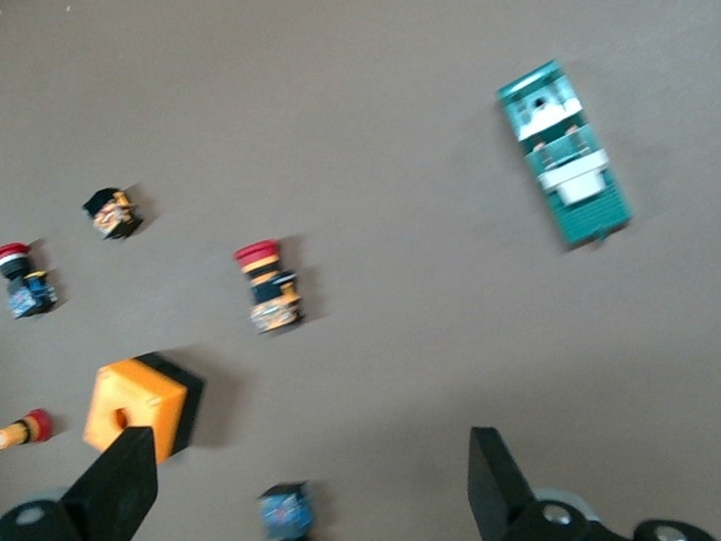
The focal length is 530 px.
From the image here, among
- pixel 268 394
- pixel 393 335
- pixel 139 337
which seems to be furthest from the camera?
pixel 139 337

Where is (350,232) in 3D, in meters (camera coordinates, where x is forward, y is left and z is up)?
(0.444, 0.008, 0.032)

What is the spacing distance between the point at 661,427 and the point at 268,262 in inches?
12.51

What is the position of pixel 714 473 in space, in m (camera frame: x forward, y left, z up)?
(0.357, -0.237, -0.136)

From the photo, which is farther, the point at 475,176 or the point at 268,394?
the point at 268,394

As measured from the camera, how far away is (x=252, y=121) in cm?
47.1

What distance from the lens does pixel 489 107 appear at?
394 millimetres

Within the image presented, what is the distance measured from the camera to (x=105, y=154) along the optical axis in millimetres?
540

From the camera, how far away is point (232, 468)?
1.670ft

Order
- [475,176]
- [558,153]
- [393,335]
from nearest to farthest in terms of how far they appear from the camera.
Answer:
[558,153], [475,176], [393,335]

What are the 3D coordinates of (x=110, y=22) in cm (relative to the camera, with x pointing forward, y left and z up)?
(52.5, 25.1, 24.9)

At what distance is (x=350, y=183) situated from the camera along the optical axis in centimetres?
44.0

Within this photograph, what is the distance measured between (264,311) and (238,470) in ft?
0.558

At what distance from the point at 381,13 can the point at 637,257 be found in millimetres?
268

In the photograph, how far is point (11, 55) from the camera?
1.909 feet

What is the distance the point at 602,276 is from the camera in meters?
0.374

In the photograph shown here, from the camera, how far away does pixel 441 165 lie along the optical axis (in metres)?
0.411

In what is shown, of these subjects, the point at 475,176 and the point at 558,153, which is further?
the point at 475,176

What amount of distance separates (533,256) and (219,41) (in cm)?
33.4

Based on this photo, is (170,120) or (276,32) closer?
(276,32)

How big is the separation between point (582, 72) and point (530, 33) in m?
0.047

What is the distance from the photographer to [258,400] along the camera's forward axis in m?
0.491

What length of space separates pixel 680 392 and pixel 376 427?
22.7 cm
